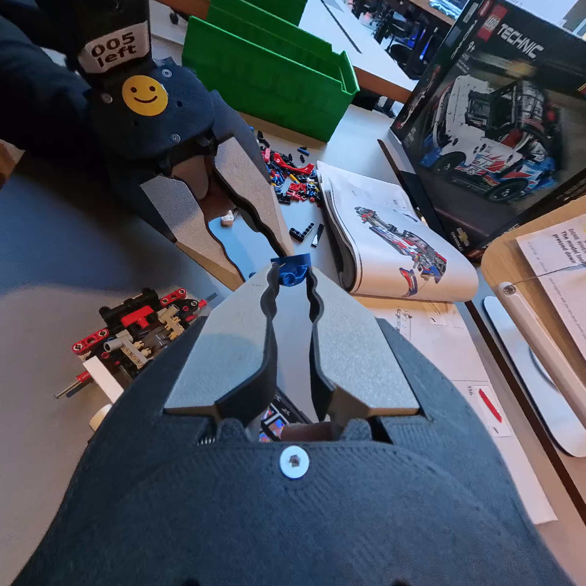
Which would the camera see as farther away: the surface at (22, 139) or the surface at (385, 186)?
Answer:
the surface at (385, 186)
Along the optical axis, what's the offset from the surface at (319, 390) to the surface at (158, 254)? [cm] Round it.
Answer:
19 cm
What's farther from the viewpoint: the surface at (184, 215) or the surface at (317, 325)?
Answer:
the surface at (184, 215)
For this image, determine the depth of the surface at (551, 509). [cm] Round it.
Answer:
25 cm
Find the real distance, not the image one, between the surface at (22, 139) and the surface at (385, 186). [cm] Round it.
Answer:
53 cm
